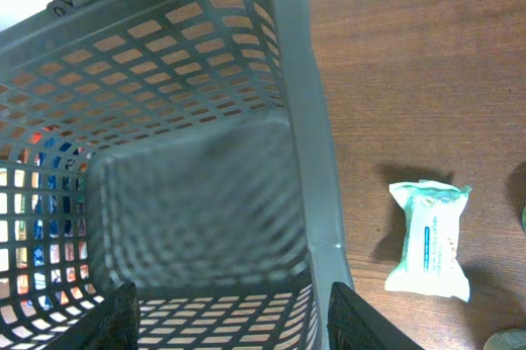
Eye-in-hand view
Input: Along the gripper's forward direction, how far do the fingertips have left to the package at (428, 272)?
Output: 20.1 cm forward.
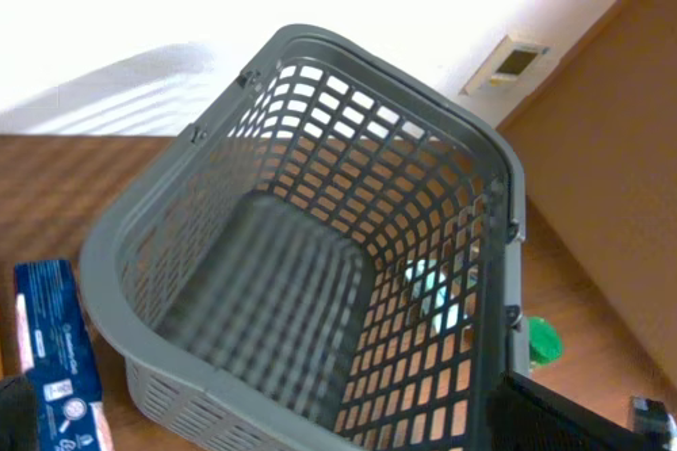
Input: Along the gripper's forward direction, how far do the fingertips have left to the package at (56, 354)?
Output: 24.7 cm forward.
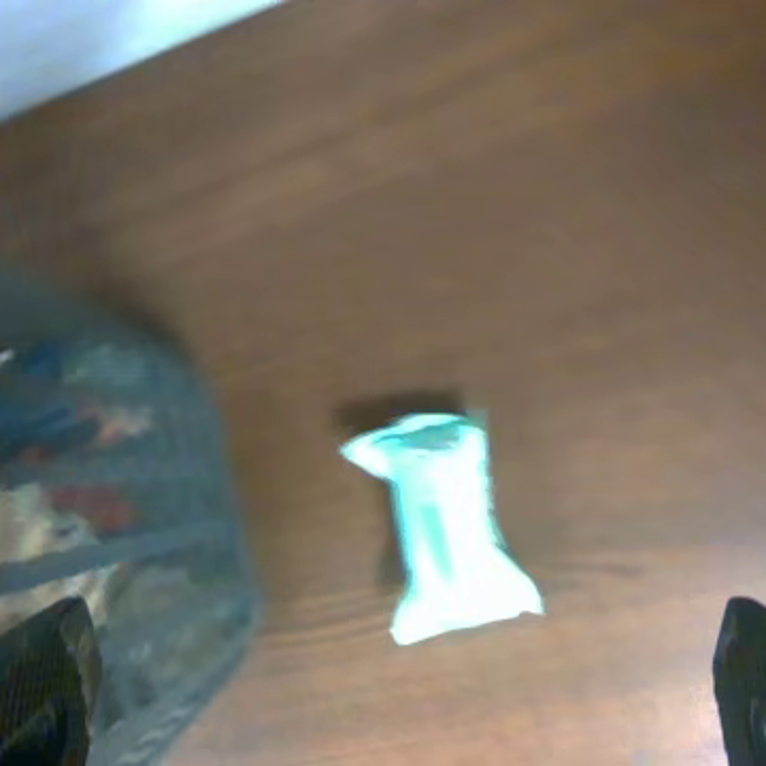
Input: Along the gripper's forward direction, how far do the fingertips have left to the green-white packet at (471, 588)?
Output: 22.9 cm forward.
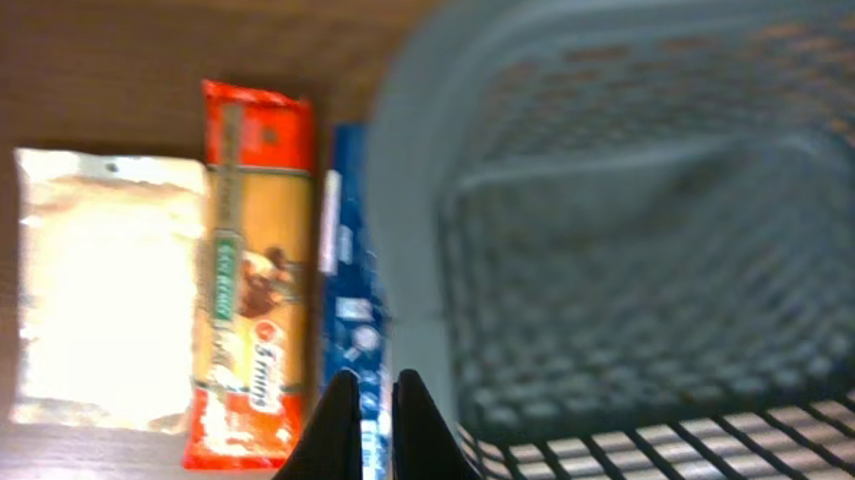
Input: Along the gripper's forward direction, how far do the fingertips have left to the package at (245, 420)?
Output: 20.6 cm forward.
